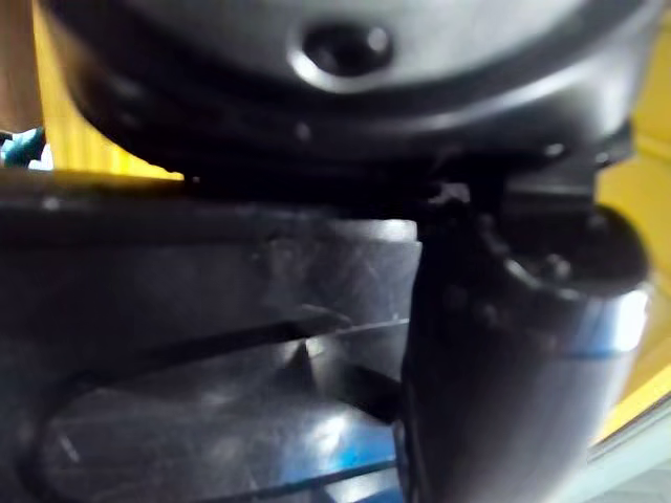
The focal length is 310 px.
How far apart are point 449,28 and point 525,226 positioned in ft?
0.102

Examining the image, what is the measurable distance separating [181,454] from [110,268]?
5.4cm

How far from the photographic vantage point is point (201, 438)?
0.277 feet

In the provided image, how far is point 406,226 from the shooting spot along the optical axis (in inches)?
3.10

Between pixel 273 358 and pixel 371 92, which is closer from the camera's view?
pixel 371 92

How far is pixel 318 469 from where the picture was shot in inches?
3.83

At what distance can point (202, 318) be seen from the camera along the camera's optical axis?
0.243 feet

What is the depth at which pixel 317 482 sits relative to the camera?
9.8cm

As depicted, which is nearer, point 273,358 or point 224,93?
point 224,93

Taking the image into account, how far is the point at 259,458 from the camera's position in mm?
92

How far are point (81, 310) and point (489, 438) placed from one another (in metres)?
0.085

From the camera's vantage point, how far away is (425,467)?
0.230ft

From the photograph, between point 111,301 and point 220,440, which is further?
point 220,440

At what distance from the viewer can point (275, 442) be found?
9.3 cm

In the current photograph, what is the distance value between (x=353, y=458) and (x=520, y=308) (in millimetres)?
80

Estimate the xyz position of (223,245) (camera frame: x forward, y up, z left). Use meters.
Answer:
(0.068, 0.005, 0.028)

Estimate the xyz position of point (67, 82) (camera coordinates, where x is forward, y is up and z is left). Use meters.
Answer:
(0.050, 0.031, 0.047)

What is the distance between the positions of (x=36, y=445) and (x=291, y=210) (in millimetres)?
78

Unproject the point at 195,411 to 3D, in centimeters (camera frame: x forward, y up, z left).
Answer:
(8.2, -3.7, 4.0)

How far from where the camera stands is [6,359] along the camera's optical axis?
6.2 cm

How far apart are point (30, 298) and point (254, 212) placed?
4.6cm
